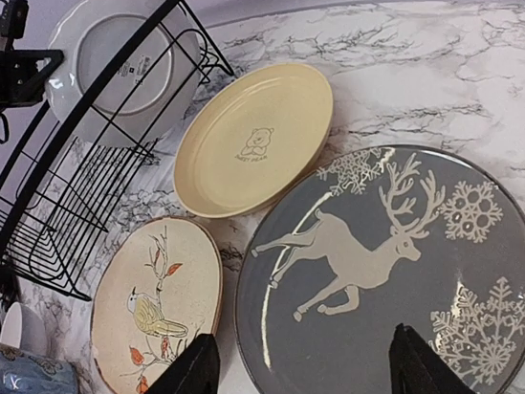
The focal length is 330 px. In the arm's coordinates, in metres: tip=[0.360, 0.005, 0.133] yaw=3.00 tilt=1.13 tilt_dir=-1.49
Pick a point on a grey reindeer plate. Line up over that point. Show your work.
Grey reindeer plate: at (397, 234)
Where the gripper would land: (383, 362)
Gap right in the picture ≈ 0.020 m
Gap up in the picture ≈ 0.086 m
Picture right, in the arm's axes = (cos(yaw), sin(yaw)) = (cos(3.00), sin(3.00)) = (-0.990, 0.141)
Picture up, in the arm's axes = (-sin(yaw), cos(yaw)) = (-0.141, -0.990)
Move = gap right * picture right + gap up * picture up = 0.020 * (-0.990, 0.141) + 0.086 * (-0.141, -0.990) = (-0.032, -0.082) m
Goal = tip + move = (0.360, 0.005) + (-0.032, -0.082) = (0.328, -0.077) m
Length of the move = sqrt((-0.032)^2 + (-0.082)^2) = 0.088 m
Lined up already (within 0.02 m)? 0.088 >= 0.02, so no
